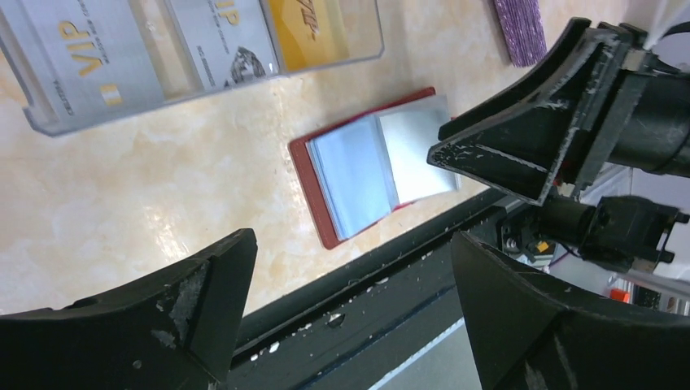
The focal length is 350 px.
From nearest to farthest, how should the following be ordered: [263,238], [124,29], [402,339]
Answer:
[124,29] → [263,238] → [402,339]

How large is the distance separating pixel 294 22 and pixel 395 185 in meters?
0.168

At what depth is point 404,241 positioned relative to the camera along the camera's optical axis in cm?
38.8

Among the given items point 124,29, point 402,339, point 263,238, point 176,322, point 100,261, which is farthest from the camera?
point 402,339

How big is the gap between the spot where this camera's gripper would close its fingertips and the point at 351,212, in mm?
164

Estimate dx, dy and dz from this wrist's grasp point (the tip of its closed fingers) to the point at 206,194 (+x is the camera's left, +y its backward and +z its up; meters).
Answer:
(0.105, -0.106, 0.020)

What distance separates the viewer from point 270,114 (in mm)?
268

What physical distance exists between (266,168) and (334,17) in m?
0.123

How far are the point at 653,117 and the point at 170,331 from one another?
0.247 metres

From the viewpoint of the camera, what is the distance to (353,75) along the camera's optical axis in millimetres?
301

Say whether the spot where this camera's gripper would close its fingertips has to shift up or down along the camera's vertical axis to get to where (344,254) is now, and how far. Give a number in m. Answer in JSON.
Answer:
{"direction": "down", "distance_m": 0.037}

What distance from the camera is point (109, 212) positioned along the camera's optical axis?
0.224 m

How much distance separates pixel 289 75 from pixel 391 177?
0.427 feet

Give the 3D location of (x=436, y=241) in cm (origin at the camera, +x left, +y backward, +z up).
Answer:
(-10.1, -41.5, -5.5)

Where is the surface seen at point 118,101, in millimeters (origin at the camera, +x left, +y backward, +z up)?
(135, -201, 54)

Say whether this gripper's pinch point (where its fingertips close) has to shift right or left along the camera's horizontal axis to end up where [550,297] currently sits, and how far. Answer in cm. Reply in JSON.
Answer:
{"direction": "right", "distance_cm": 4.5}

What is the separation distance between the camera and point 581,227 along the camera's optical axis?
440 mm

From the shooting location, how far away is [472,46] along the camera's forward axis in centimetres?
37.1

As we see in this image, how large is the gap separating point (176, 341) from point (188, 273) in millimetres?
17

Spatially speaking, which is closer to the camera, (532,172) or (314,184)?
(532,172)

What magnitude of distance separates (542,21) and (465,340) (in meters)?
0.420

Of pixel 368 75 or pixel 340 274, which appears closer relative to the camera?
pixel 368 75

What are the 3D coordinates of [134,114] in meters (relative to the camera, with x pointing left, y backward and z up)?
(0.137, -0.220, 0.051)

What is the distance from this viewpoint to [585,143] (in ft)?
0.670

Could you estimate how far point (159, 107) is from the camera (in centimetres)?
22.7

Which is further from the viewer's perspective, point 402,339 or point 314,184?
point 402,339

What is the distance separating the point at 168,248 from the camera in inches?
9.78
